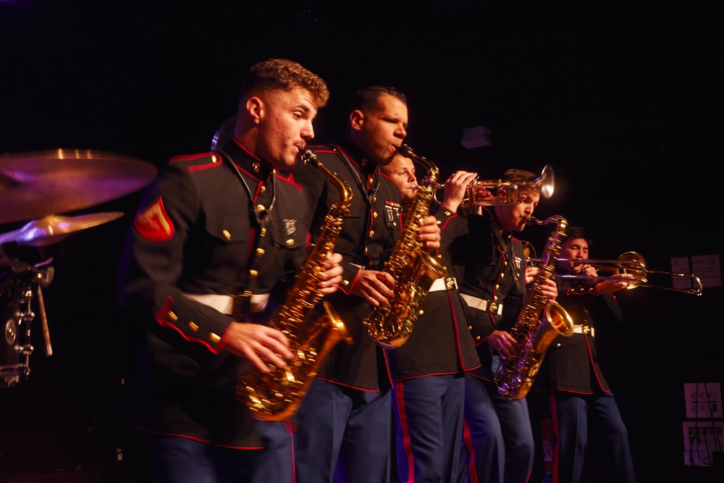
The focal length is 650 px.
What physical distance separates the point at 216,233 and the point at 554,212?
5536 millimetres

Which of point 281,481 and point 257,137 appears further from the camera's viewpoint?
point 257,137

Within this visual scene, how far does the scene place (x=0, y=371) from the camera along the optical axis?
2.12 metres

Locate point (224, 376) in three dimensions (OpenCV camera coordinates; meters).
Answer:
(-0.43, 0.42, 2.04)

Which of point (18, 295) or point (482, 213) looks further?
point (482, 213)

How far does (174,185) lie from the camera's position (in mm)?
2115

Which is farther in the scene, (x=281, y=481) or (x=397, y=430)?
(x=397, y=430)

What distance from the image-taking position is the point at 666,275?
6883 mm

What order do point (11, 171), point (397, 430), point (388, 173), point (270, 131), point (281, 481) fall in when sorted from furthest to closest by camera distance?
point (388, 173), point (397, 430), point (270, 131), point (281, 481), point (11, 171)

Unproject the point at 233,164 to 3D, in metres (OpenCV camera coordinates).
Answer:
(-0.46, -0.28, 2.36)

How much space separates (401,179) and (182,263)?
2.29m

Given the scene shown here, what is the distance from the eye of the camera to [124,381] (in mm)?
6062

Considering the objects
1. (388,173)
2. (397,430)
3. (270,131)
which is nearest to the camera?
(270,131)

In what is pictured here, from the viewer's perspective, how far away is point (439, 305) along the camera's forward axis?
3705mm

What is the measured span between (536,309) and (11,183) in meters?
4.32

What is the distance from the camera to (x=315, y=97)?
263cm

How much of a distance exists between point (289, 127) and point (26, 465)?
432cm

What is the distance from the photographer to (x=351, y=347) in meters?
2.91

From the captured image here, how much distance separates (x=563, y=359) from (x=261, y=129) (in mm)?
3913

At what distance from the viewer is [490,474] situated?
163 inches

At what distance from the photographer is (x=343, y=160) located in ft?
11.1

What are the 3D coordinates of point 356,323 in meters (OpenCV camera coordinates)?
(-0.03, 0.39, 3.09)

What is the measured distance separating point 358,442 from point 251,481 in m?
0.91
